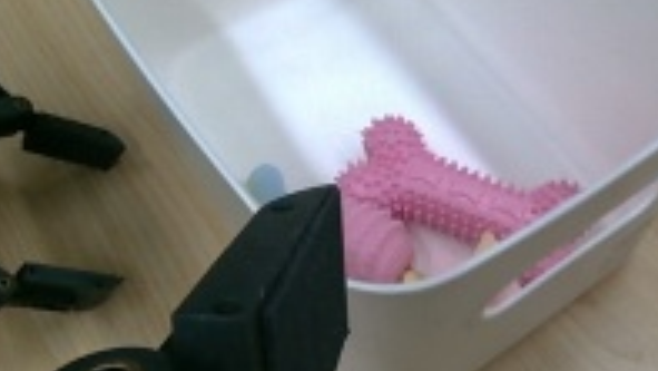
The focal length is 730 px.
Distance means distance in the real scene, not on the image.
Checking: how far is the spot at (48,329) from the spot at (419,335)? Answer: 8.0 inches
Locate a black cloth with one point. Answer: I can't spot any black cloth.
Find any pink spiked toy and give the pixel. Answer: (449,205)
